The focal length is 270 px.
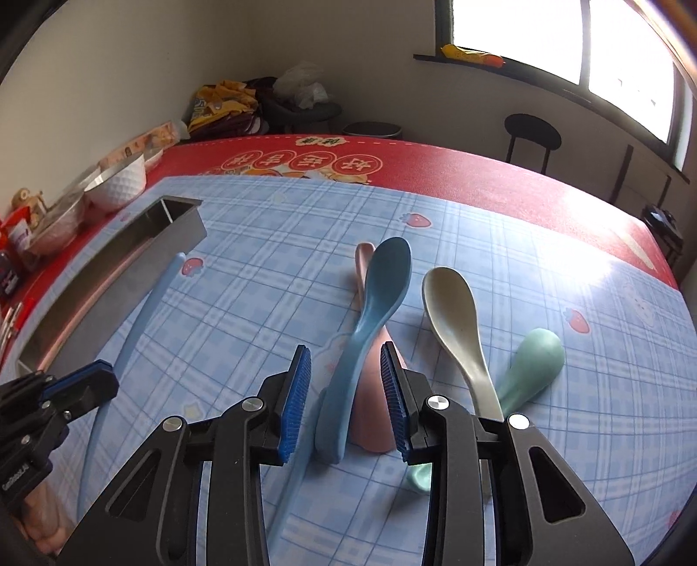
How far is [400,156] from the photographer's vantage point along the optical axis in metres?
0.372

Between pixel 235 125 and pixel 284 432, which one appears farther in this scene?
pixel 235 125

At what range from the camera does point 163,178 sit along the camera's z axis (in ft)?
1.390

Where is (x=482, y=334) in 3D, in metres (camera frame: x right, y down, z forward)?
(0.095, 0.031, 0.164)

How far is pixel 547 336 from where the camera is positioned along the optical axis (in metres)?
0.140

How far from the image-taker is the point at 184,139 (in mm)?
656

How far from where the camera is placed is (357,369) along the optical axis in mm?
132

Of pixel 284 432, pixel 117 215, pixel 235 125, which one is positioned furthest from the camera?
pixel 235 125

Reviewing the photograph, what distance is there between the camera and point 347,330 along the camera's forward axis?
17.4cm

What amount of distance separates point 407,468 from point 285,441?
0.083 m

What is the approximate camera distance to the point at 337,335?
0.566 ft

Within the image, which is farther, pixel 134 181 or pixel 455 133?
pixel 455 133

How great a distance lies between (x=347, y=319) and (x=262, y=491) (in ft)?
0.397

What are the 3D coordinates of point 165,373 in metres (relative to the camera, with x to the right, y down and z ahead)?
(-0.127, 0.060, 0.155)

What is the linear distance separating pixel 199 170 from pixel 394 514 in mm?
540

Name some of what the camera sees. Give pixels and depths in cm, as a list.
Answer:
- red tablecloth (479, 161): 36.8 cm

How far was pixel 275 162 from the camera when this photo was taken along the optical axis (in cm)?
38.5

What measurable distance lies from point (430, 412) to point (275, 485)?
9.7 cm
